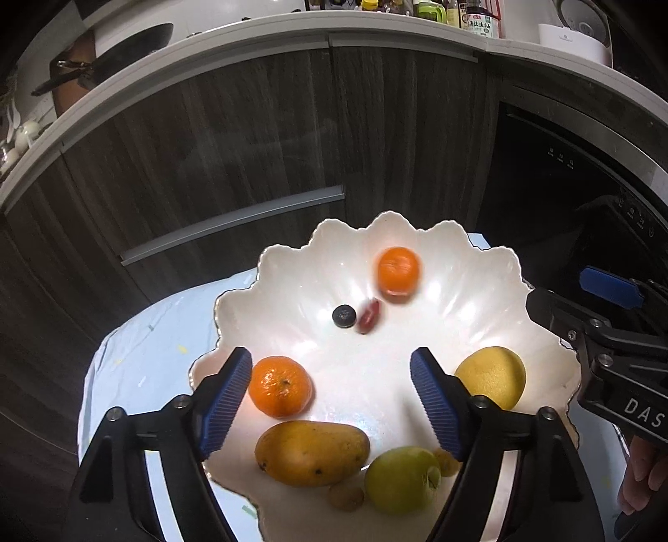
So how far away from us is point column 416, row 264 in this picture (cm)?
22.2
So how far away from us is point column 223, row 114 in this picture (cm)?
35.9
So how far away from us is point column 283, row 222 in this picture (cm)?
56.1
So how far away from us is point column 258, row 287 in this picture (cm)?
21.0
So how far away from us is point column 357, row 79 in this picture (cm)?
37.1
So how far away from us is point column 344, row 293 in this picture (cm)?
24.4
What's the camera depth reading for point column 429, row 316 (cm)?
23.1
